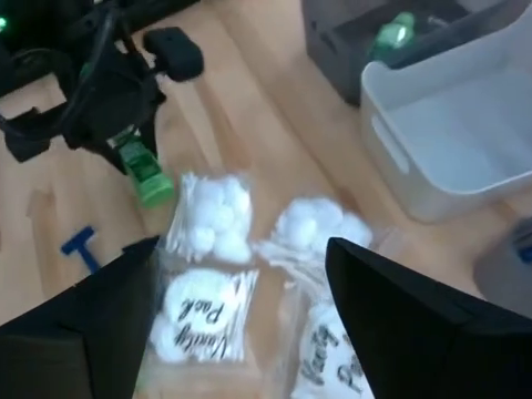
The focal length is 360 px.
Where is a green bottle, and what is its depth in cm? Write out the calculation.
Location: (153, 184)
Edges: (127, 174), (156, 160)
Apparent size = √((156 - 127)² + (174 - 160)²) = 32 px
Actual size ≈ 3.2 cm
Distance = focal length × actual size / apparent size = 360 × 3.2 / 32 = 36.0 cm
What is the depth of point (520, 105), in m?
0.346
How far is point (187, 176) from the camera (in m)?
0.381
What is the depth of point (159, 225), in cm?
37.6
